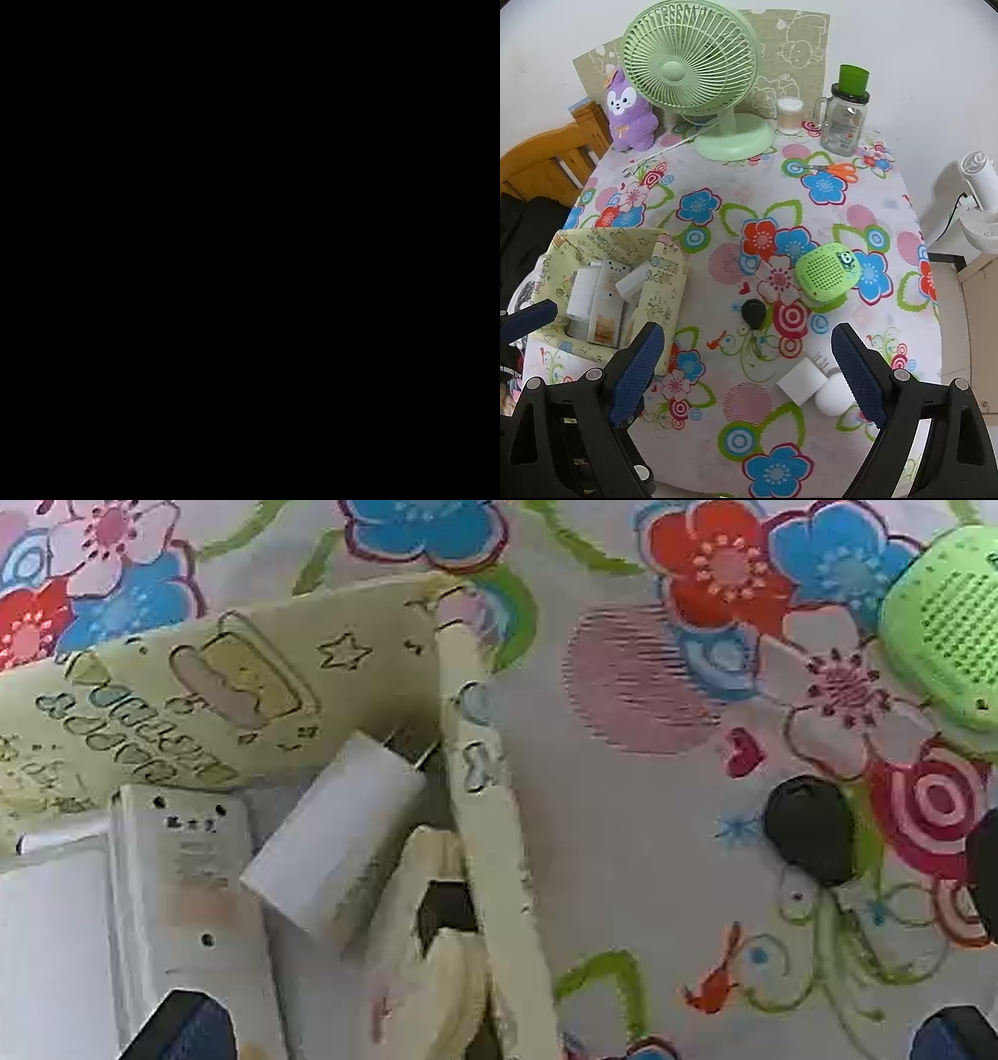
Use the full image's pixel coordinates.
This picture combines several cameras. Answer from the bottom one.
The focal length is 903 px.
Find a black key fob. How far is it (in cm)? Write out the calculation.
Position in the image: (811, 833)
Edges: (786, 780), (839, 884)
Size in the image = √((839 - 786)² + (884 - 780)²) = 117 px
Real size ≈ 4.0 cm
Distance = focal length · real size / size in the image = 903 · 4.0 / 117 = 30.9 cm
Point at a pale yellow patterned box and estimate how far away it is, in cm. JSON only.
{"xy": [514, 906], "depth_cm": 19.5}
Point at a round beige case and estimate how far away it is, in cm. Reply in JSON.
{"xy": [419, 992], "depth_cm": 21.5}
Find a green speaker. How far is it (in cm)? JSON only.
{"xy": [983, 618], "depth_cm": 32.2}
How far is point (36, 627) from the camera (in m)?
0.34
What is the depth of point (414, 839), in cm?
23.6
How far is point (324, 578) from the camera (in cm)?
34.5
